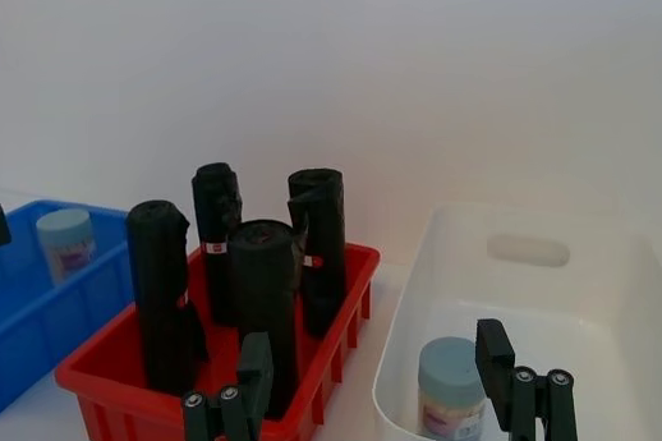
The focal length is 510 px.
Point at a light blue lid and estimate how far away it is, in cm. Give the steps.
Pixel: (447, 370)
Opposite edges: (441, 337), (455, 406)
Size in pixels = sqrt((455 - 441)^2 + (406 - 337)^2) = 70 px
Physical size: about 4.7 cm
Depth = focal length * physical size / size in pixels = 510 * 4.7 / 70 = 34.2 cm
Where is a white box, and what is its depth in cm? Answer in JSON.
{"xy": [587, 304], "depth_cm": 48.8}
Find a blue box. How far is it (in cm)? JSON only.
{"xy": [19, 324], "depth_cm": 39.5}
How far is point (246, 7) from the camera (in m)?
0.554
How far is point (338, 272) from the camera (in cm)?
45.4
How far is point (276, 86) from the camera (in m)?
0.576
